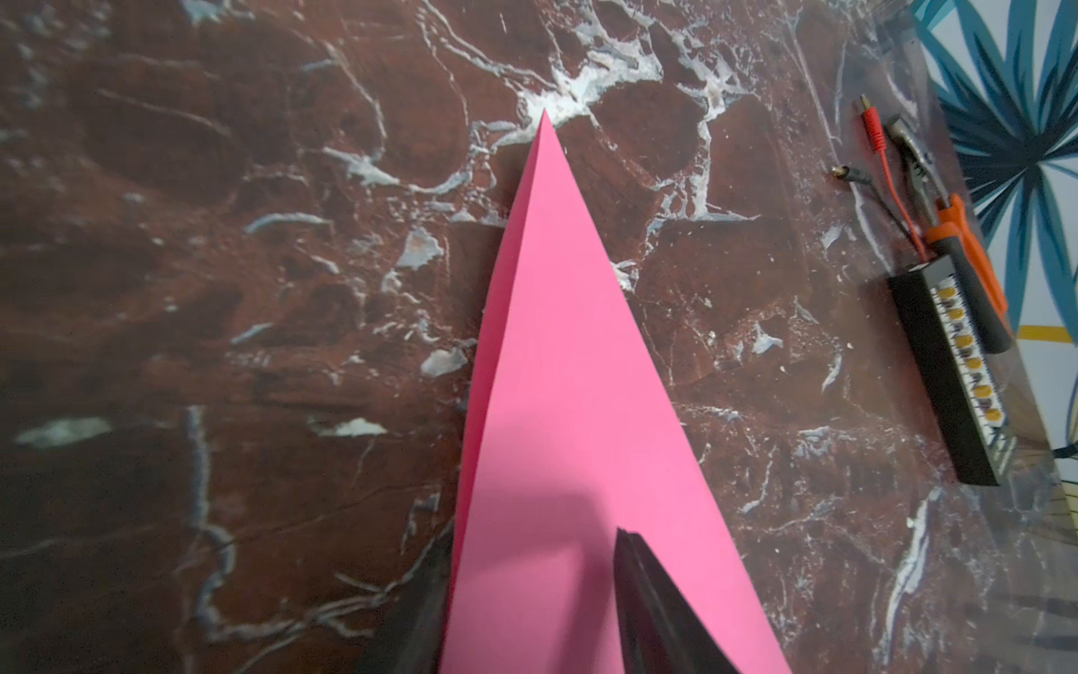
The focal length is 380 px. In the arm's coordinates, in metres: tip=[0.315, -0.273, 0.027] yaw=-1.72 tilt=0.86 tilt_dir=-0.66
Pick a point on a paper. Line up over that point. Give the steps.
Paper: at (578, 464)
Going straight down, the gripper lands at: (538, 548)
Gap right in the picture ≈ 0.012 m
Gap up in the picture ≈ 0.018 m
Picture right, in the arm's axes = (cos(yaw), sin(yaw)) = (cos(-1.72), sin(-1.72)) = (-0.149, -0.989)
Picture up, in the arm's axes = (-sin(yaw), cos(yaw)) = (0.989, -0.149)
Move = gap right × picture right + gap up × picture up = 0.012 × (-0.149, -0.989) + 0.018 × (0.989, -0.149) = (0.016, -0.015) m
New position = tip + move = (0.315, -0.273) + (0.016, -0.015) = (0.331, -0.288) m
Length of the move = √(0.016² + (-0.015)²) = 0.022 m
Lined up to begin with (within 0.02 m)? 0.022 ≥ 0.02, so no
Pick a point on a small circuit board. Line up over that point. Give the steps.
Small circuit board: at (926, 291)
Going straight down, the gripper lands at: (538, 548)
Gap right in the picture ≈ 0.297 m
Gap up in the picture ≈ 0.113 m
Picture right, in the arm's axes = (cos(yaw), sin(yaw)) = (cos(-1.72), sin(-1.72)) = (-0.149, -0.989)
Picture up, in the arm's axes = (-sin(yaw), cos(yaw)) = (0.989, -0.149)
Move = gap right × picture right + gap up × picture up = 0.297 × (-0.149, -0.989) + 0.113 × (0.989, -0.149) = (0.068, -0.311) m
New position = tip + move = (0.315, -0.273) + (0.068, -0.311) = (0.383, -0.584) m
Length of the move = √(0.068² + (-0.311)²) = 0.318 m
Lined up to begin with (within 0.02 m)? 0.318 ≥ 0.02, so no
